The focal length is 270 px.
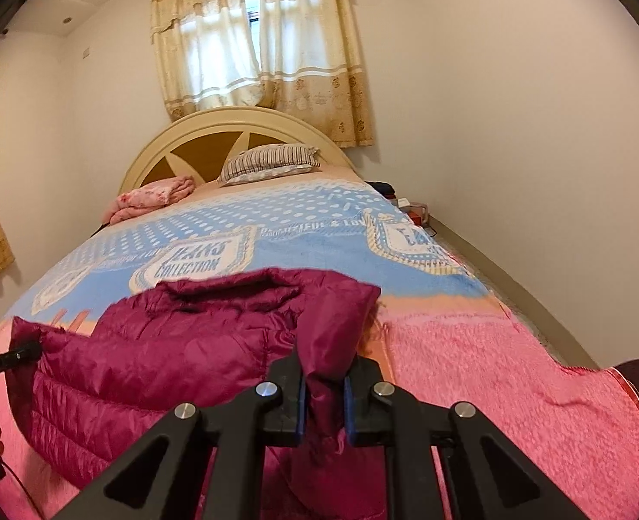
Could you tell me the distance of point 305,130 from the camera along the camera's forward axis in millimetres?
1607

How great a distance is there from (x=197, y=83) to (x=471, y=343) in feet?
6.74

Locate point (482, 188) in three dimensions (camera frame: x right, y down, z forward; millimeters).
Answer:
(918, -412, 1277)

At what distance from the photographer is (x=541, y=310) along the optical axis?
3.010ft

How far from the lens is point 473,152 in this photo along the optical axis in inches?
49.73

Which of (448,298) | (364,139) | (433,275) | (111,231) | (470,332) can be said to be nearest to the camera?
(470,332)

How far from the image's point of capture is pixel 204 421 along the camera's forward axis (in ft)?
0.21

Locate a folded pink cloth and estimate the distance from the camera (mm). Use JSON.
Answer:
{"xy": [149, 197], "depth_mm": 1212}

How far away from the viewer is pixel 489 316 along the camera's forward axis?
0.31 metres

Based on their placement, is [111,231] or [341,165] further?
[341,165]

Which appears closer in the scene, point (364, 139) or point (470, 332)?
point (470, 332)

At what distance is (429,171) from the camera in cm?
183.0

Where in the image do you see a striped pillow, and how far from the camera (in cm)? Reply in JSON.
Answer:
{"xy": [271, 162], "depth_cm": 143.3}

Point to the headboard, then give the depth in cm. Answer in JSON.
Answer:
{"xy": [215, 129], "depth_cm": 154.5}

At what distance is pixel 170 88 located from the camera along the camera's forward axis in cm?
138.3

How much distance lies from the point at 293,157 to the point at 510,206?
1.19 m

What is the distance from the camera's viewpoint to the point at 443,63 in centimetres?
121.2

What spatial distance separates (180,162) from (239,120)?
0.51 metres

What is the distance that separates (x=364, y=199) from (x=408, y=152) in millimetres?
1214

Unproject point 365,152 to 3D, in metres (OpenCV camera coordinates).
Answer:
(0.322, -0.764, 1.771)
